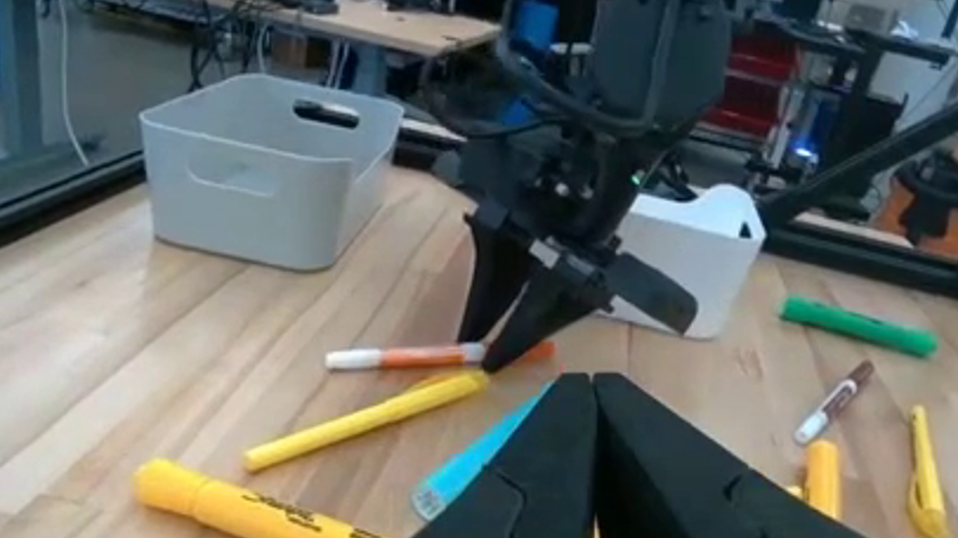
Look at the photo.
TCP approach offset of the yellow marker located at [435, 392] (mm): 260
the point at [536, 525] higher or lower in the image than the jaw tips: lower
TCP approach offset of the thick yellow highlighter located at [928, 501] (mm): 238
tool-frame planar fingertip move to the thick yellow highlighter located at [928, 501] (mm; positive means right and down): [+198, +188]
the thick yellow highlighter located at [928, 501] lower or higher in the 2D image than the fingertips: lower
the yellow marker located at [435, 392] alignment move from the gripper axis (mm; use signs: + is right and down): [-59, +136]
